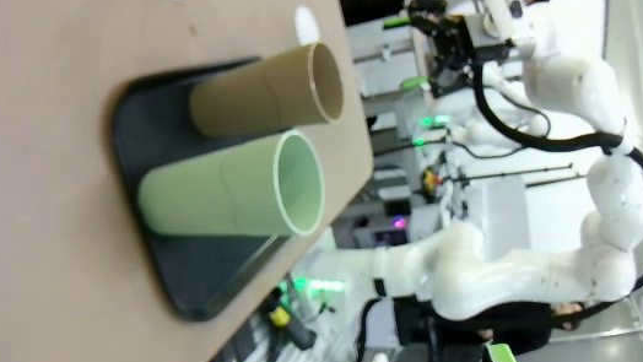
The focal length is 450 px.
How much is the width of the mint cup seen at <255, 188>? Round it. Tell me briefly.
Roughly 7 centimeters.
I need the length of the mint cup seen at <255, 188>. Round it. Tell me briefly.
Approximately 17 centimeters.
